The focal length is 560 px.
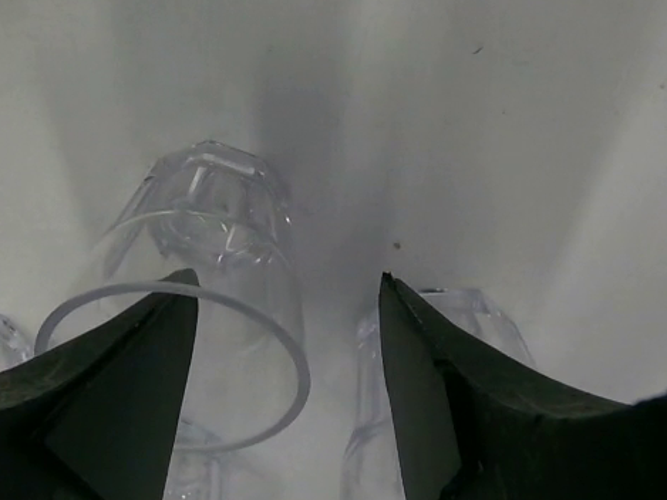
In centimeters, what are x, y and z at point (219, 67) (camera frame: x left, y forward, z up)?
(3.2, 15.3, 5.1)

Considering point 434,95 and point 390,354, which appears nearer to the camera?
point 390,354

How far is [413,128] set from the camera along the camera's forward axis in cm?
16.7

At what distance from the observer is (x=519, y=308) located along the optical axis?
0.221 metres

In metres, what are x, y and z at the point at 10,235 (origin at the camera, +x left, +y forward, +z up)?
(0.115, 0.192, 0.005)

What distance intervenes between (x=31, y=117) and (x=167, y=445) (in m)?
0.108

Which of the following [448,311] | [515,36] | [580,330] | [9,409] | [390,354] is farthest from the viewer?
[580,330]

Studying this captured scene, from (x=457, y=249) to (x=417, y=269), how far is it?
1.6 centimetres

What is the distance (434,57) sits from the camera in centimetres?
15.2

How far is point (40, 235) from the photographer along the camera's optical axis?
0.192 m

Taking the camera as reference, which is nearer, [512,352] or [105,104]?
[105,104]

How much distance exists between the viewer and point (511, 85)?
0.520 ft

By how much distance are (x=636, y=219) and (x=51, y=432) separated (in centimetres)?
18.8

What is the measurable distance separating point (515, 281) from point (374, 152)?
3.10 inches

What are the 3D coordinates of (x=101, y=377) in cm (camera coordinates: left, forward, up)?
(3.4, 8.2, -1.9)

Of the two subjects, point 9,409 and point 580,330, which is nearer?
point 9,409

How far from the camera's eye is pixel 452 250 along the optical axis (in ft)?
0.656

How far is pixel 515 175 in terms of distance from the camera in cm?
17.9

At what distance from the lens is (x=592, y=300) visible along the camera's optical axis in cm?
21.8

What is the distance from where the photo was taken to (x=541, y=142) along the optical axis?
0.562 feet

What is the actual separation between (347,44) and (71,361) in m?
0.107

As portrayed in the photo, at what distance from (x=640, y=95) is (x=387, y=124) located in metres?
0.073

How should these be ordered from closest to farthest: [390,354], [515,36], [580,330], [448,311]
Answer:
[390,354], [515,36], [448,311], [580,330]
